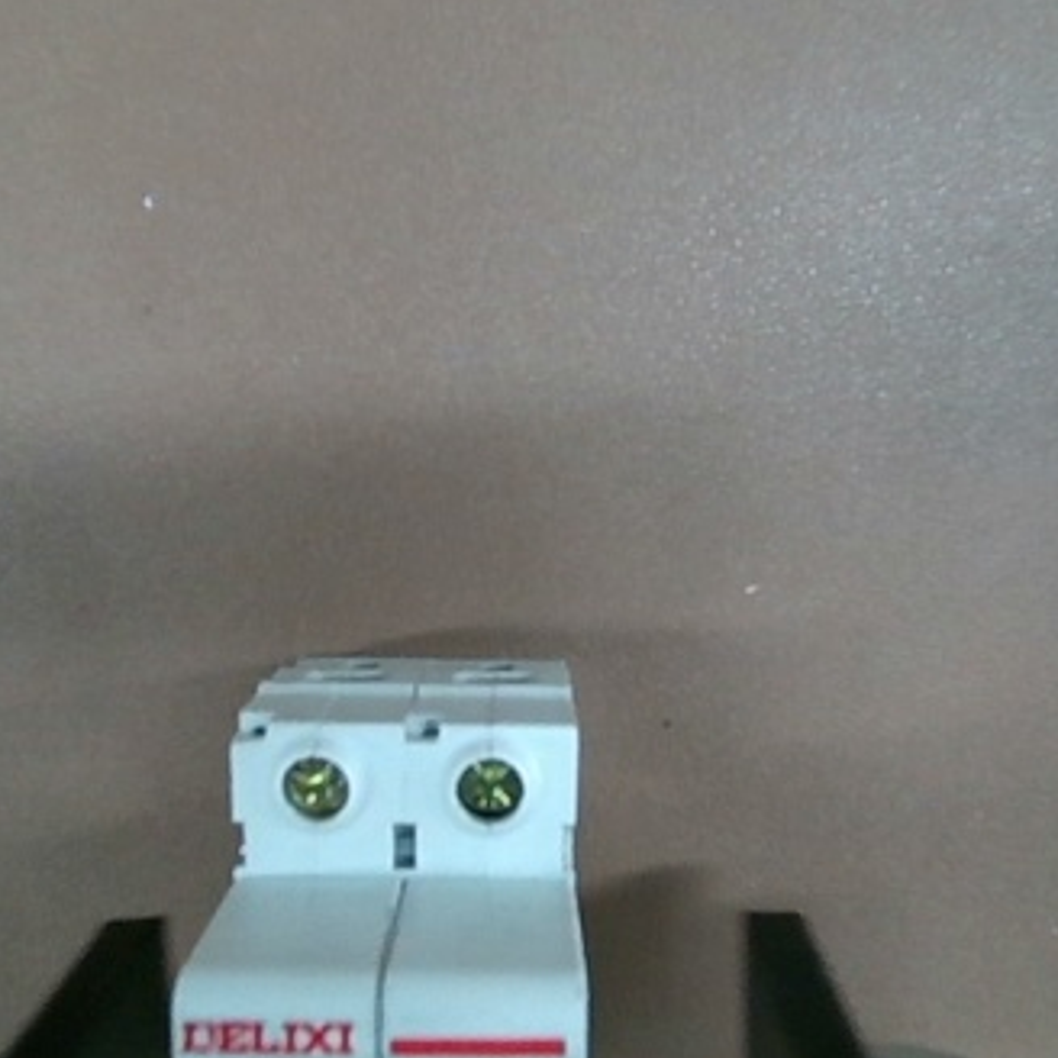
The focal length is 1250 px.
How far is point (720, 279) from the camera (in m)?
0.165
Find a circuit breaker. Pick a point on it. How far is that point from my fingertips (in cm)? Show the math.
Where the fingertips would meet: at (454, 959), depth ~ 16.4 cm
Circuit breaker: at (382, 985), depth ~ 11.0 cm
Ahead = object depth - fingertip depth = 11.0 - 16.4 = -5.4 cm
Right of the fingertips ~ -0.3 cm
Down from the fingertips ~ -1.7 cm
Total distance = sqrt(ahead**2 + right**2 + down**2) = sqrt((-5.4)**2 + (-0.3)**2 + (-1.7)**2) = 5.7 cm
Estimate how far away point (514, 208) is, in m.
0.164
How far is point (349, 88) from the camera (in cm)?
16.3
